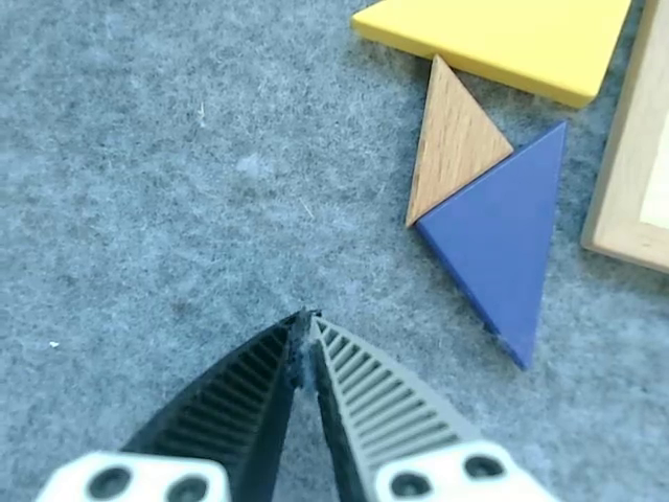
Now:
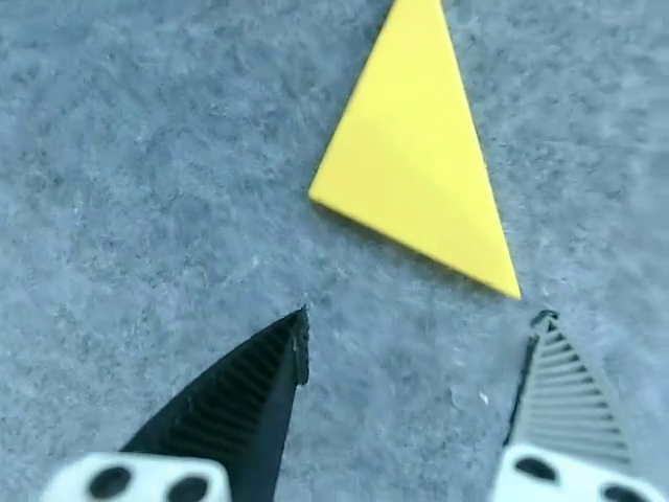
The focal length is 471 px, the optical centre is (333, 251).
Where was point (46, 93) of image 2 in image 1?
out of view
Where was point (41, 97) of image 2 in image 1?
out of view
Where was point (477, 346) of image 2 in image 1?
[39, 288]
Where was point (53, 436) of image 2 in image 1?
out of view
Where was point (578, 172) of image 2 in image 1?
[90, 97]
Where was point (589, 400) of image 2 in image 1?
on the gripper
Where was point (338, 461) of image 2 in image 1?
out of view
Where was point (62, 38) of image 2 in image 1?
out of view
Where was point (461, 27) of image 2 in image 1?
out of view
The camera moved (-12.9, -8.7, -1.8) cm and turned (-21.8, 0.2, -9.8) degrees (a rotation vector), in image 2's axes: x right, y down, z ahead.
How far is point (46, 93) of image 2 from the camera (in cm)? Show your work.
Match in image 1: out of view, so can't triangulate
Depth by eye ≈ 14.5 cm
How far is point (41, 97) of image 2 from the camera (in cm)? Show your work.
Match in image 1: out of view, so can't triangulate
Depth by eye ≈ 14.5 cm
